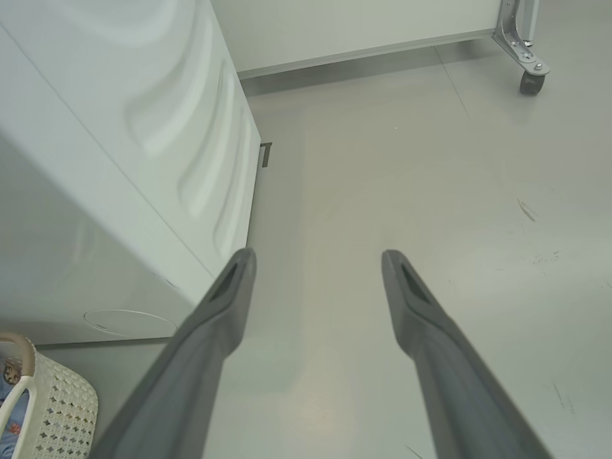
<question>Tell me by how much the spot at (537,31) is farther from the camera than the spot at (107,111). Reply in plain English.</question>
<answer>0.541 meters, approximately.</answer>
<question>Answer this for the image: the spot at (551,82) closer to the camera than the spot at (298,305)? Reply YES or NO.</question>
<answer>NO</answer>
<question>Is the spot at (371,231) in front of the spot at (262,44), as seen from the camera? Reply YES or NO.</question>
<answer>YES</answer>
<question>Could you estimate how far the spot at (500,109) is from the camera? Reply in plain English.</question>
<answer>0.637 meters.</answer>
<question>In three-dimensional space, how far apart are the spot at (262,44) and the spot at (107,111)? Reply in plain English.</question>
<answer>Straight line: 0.544 meters.</answer>
